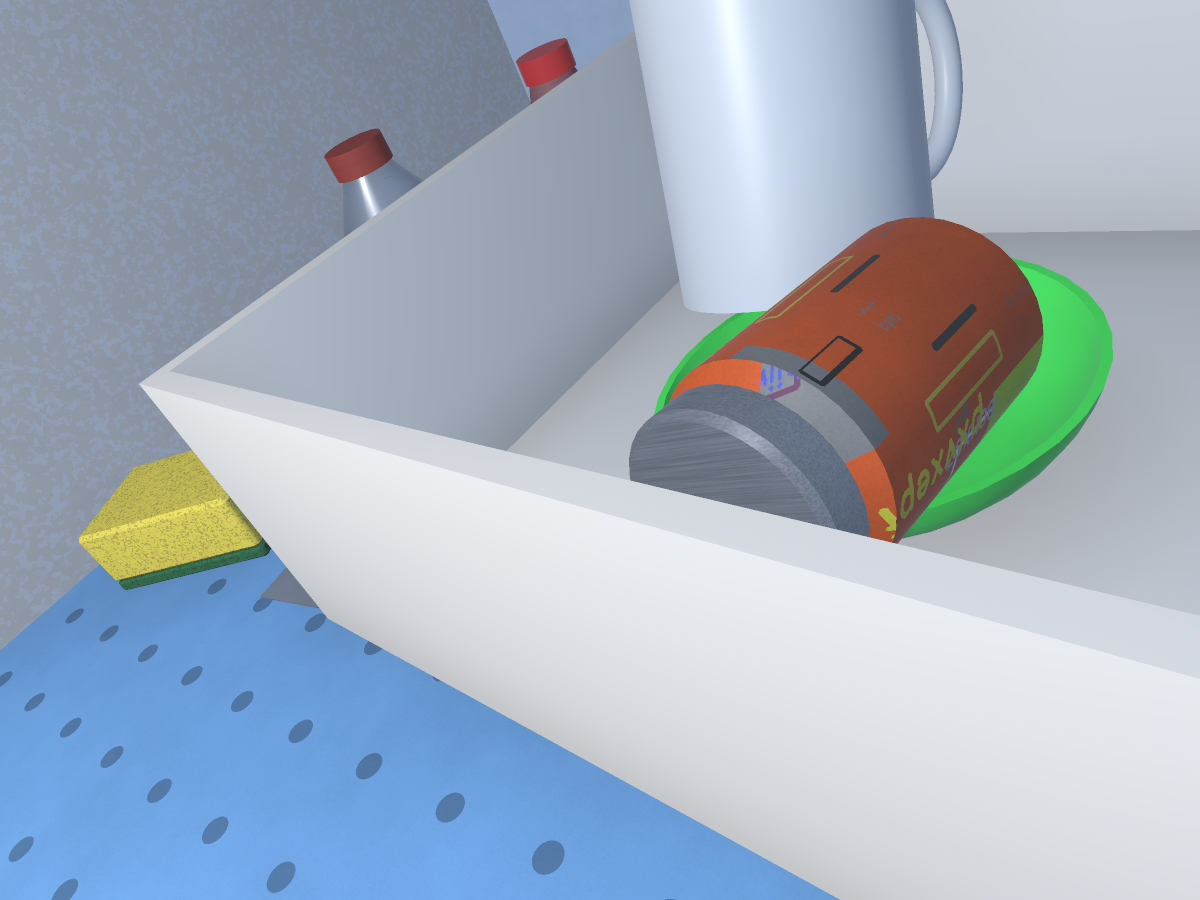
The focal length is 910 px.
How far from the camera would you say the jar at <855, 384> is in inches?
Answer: 7.7
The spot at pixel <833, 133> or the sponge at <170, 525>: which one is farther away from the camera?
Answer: sponge at <170, 525>
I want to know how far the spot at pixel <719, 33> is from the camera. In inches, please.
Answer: 10.7
